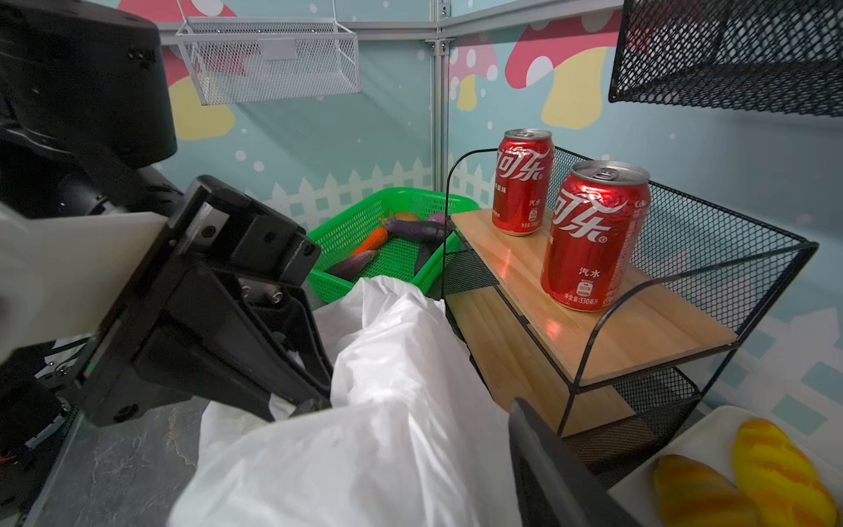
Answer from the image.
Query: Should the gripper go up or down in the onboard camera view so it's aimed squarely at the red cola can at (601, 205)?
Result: up
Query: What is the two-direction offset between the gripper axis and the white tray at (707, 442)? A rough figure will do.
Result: right by 323 mm, down by 232 mm
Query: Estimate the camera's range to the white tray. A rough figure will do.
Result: about 322 mm
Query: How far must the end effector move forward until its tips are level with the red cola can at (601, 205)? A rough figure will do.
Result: about 146 mm
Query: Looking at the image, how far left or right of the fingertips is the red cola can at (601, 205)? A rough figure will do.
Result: right by 141 mm
